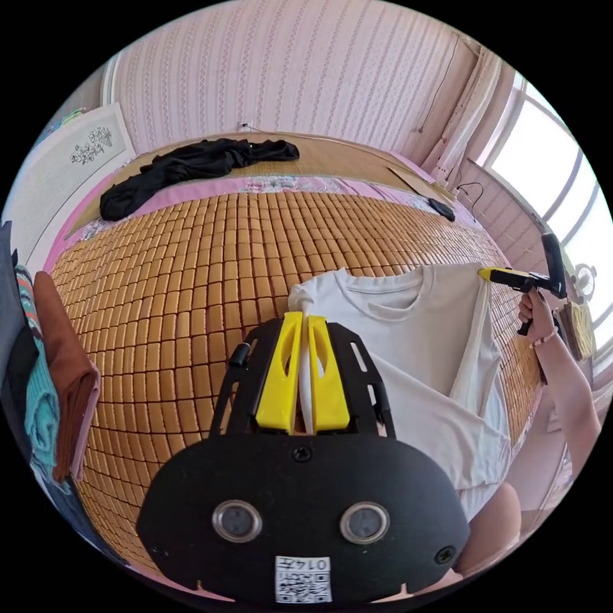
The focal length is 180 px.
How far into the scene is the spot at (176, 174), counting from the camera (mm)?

about 392 mm

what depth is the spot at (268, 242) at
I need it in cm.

about 34 cm

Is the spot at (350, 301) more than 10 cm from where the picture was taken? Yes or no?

yes

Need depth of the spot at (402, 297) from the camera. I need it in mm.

about 336 mm

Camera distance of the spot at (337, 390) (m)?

about 0.07 m

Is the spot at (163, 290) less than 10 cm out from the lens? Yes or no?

no

